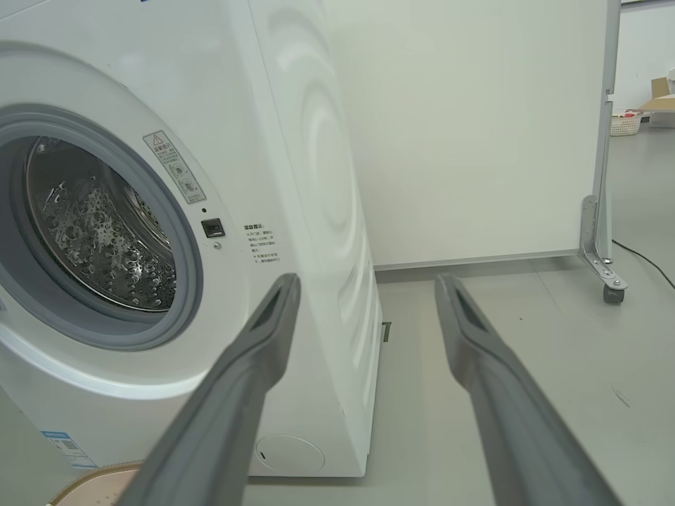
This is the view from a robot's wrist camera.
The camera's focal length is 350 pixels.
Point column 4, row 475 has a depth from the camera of 69.0 cm.
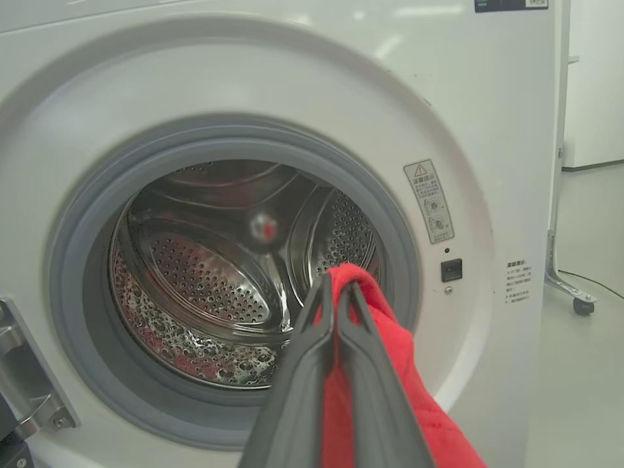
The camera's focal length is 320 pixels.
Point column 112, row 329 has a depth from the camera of 31.6 cm.
